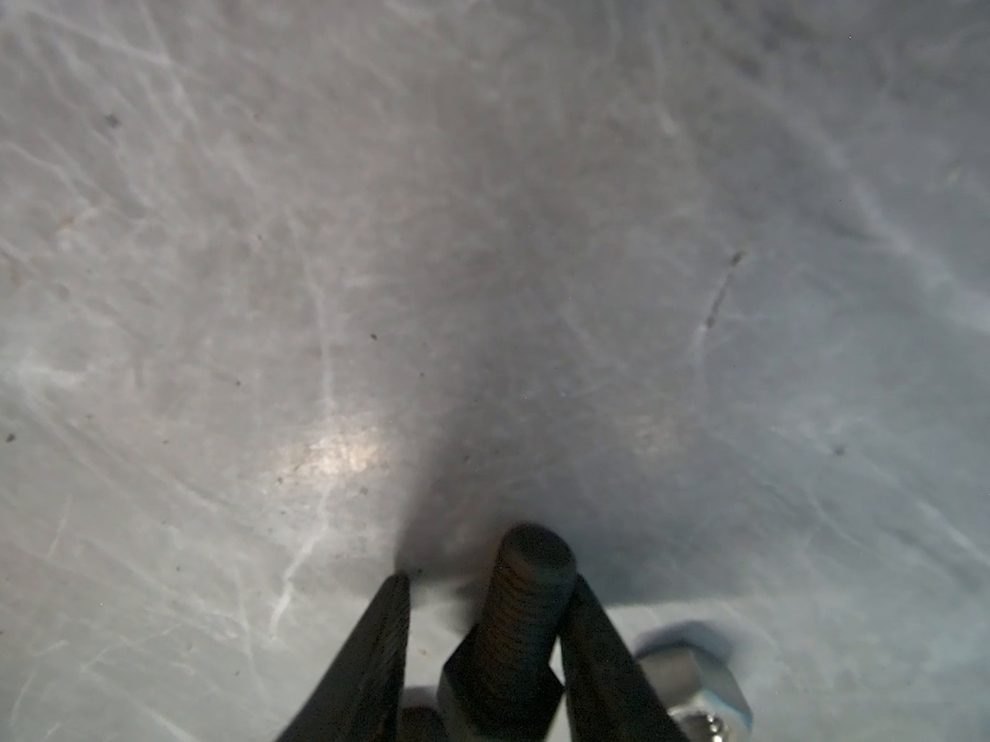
1. Which of the nut near [691, 678] or the black screw near [530, 588] would a right-to-left scan of the image pass over first?
the nut
2. If a divider were set up midway between the nut near [691, 678] and the black screw near [530, 588], which compartment would the nut near [691, 678] end up in, from the camera's view: right or left?
right
